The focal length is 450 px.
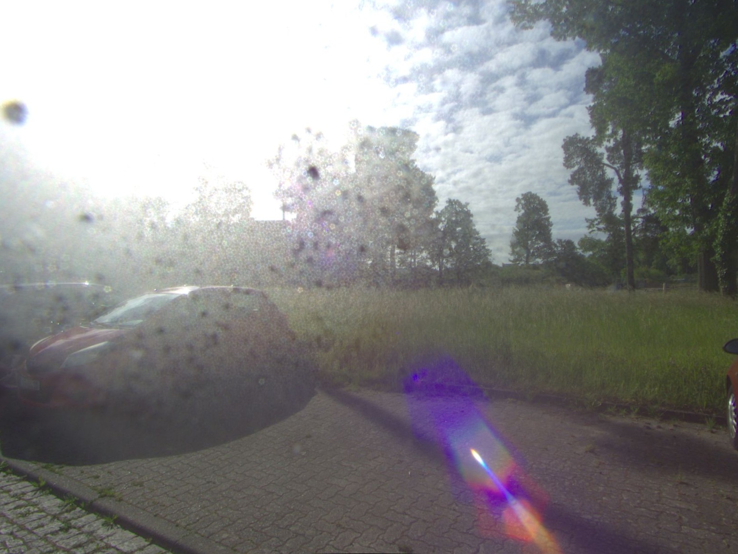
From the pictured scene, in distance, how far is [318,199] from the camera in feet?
179

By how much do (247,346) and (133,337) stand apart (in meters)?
1.78

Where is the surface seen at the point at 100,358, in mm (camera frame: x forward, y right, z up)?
(5146, -3077, -905)

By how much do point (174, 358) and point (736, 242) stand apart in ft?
75.7

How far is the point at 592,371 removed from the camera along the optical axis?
609cm

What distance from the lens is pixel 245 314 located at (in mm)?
8543

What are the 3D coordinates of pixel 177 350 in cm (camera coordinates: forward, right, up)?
(589, -251, -92)

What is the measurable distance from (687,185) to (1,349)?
25.8 metres

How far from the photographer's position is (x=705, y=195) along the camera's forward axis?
22797 mm

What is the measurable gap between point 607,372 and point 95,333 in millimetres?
6552

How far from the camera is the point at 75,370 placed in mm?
5039

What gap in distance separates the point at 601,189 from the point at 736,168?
23701 mm

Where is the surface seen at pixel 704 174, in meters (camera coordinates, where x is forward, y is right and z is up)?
(21.55, 15.77, 4.61)

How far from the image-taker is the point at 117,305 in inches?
266

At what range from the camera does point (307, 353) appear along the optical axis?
322 inches

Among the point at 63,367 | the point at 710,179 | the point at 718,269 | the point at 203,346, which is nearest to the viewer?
the point at 63,367

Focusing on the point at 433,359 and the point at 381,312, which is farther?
the point at 381,312

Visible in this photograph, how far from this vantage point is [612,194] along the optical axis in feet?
137

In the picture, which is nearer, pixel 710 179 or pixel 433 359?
pixel 433 359

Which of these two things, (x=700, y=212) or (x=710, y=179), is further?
(x=710, y=179)

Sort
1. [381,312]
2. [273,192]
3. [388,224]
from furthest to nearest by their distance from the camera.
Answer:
[388,224], [273,192], [381,312]

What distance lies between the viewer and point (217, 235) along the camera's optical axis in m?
75.0

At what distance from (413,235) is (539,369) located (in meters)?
44.4
